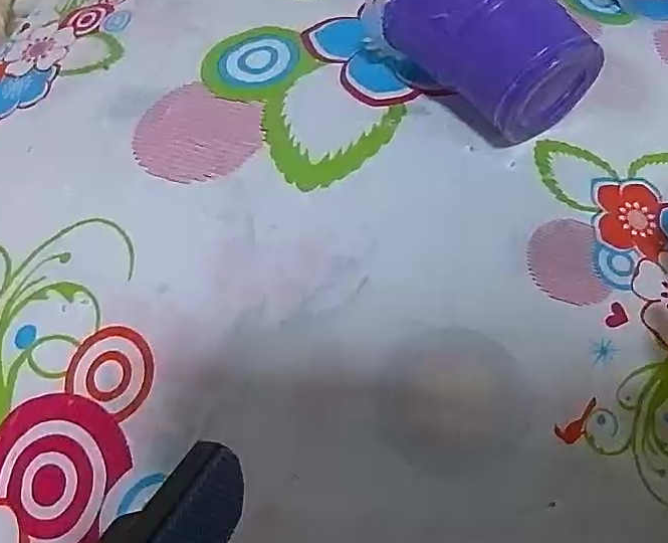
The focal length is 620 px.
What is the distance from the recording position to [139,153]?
24.1 cm

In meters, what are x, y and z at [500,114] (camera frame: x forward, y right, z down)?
(0.220, 0.061, -0.059)

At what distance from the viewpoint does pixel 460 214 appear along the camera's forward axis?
0.22 meters

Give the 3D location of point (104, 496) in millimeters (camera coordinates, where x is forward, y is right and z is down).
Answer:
(162, -69, 63)

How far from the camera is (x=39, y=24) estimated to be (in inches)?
11.91

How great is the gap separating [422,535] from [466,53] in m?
0.17

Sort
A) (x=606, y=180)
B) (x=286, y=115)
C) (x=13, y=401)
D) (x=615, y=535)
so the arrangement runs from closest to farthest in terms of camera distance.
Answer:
(x=615, y=535)
(x=13, y=401)
(x=606, y=180)
(x=286, y=115)

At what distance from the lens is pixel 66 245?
0.702 feet

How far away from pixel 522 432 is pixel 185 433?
100mm

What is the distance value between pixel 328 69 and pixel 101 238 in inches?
4.98

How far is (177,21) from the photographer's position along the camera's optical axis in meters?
0.30

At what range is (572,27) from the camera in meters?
0.21

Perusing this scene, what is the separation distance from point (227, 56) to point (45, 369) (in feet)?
0.54

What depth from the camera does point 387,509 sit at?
160 mm

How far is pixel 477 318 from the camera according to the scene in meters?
0.20

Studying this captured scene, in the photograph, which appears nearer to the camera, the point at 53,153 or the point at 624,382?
the point at 624,382

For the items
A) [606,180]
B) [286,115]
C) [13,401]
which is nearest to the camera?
[13,401]

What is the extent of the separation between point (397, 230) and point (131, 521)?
0.484 feet

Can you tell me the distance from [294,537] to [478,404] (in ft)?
0.22

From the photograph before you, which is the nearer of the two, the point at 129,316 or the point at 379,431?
the point at 379,431

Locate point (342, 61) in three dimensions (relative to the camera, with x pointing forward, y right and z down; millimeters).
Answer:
(275, 1, -96)

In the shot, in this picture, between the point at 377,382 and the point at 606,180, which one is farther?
the point at 606,180

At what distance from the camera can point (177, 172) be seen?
0.23 meters
